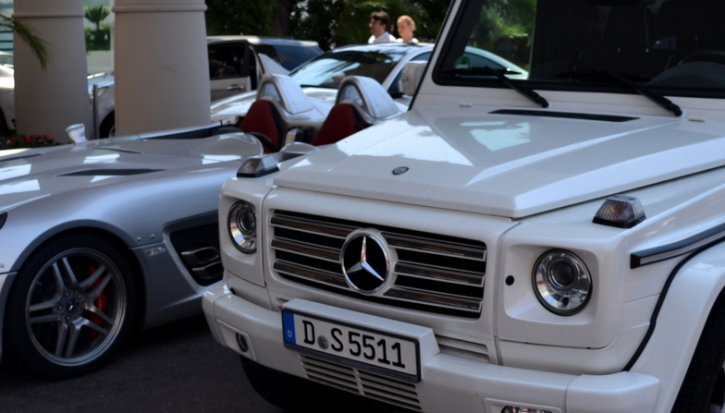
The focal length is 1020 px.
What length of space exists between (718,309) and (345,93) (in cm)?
310

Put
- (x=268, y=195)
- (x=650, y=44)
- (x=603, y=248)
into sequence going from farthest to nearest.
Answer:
(x=650, y=44), (x=268, y=195), (x=603, y=248)

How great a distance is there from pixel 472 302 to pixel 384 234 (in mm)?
374

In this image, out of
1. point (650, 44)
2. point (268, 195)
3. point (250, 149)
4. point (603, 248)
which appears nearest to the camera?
point (603, 248)

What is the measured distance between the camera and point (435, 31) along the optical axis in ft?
81.5

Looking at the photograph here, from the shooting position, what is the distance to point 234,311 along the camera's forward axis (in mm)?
3741

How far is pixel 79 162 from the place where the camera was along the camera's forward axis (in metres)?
5.74

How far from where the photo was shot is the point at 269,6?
19.5m

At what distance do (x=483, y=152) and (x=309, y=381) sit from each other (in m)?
1.12

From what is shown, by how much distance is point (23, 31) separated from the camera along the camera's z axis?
10.1 m

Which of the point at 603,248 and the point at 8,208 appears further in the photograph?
the point at 8,208

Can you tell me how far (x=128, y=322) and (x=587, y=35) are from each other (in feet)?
8.63

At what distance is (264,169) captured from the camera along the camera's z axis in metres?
3.93

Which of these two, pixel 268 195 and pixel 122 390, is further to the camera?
pixel 122 390

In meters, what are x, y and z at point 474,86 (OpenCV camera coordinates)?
(0.51, -0.55, 4.68)

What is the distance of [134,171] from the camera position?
5.49 metres

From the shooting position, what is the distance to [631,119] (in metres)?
4.08

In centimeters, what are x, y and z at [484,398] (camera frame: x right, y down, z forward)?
(36, 57, 303)

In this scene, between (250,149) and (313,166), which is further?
(250,149)

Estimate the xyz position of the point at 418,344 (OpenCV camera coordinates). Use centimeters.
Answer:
(17, 43, 315)

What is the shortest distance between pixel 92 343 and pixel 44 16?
7671 millimetres

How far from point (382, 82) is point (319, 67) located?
1331mm

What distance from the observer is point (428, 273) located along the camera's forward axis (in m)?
3.22
